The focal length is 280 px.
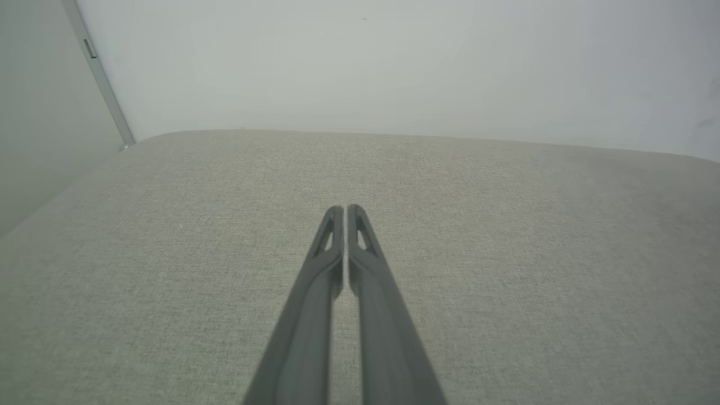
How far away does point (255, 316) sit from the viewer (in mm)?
189

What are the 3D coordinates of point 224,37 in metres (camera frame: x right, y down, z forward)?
(-0.269, -0.312, 0.540)

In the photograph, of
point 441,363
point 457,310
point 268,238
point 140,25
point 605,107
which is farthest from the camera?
point 605,107

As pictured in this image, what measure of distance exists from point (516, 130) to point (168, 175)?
2.248 ft

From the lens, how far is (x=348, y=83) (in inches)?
23.06

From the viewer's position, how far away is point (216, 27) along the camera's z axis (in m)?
0.530

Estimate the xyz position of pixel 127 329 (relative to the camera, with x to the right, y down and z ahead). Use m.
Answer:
(-0.155, 0.092, 0.177)

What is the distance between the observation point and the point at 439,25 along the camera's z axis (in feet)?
1.705

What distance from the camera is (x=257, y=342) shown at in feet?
0.578

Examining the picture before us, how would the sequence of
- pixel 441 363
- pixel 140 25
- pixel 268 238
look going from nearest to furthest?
1. pixel 441 363
2. pixel 268 238
3. pixel 140 25

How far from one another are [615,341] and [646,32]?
2.196 ft

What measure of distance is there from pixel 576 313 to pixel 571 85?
1.897 ft

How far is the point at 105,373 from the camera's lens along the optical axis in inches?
6.16

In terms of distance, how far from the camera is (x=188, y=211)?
27.2cm

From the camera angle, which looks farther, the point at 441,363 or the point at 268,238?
the point at 268,238

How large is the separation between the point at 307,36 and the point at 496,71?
391mm

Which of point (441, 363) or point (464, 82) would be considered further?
point (464, 82)

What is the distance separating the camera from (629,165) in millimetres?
404

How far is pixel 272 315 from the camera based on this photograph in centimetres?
19.0

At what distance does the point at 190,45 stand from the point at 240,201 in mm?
462

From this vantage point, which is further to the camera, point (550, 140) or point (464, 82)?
point (550, 140)

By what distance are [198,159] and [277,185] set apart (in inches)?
5.46

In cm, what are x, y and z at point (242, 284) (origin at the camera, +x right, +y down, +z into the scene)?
(-8.8, 6.9, 20.7)
